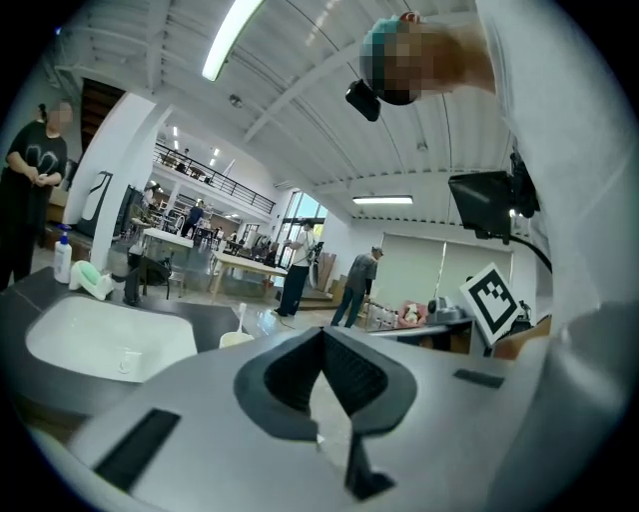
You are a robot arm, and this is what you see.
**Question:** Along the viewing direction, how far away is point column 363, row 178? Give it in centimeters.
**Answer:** 248.0 centimeters

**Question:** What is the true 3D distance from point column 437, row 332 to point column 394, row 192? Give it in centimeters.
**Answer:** 285.4 centimeters

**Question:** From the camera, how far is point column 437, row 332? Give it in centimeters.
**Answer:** 12.1 centimeters

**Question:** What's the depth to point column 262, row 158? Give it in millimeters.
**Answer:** 2367 millimeters

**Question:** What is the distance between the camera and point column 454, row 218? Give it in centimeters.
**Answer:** 243.3 centimeters

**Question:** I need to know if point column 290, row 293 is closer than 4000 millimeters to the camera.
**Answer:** yes

